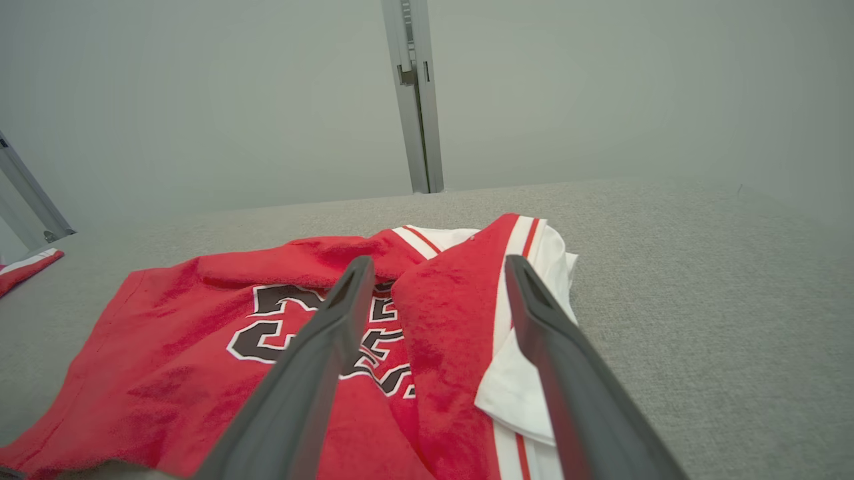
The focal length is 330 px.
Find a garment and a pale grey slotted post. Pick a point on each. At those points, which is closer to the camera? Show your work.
Garment: at (200, 322), depth ≈ 25.1 cm
Pale grey slotted post: at (428, 165), depth ≈ 71.9 cm
Depths: 25.1 < 71.9
Closer to the camera: garment
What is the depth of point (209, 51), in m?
0.622
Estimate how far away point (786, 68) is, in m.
0.555
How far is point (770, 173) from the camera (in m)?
0.660
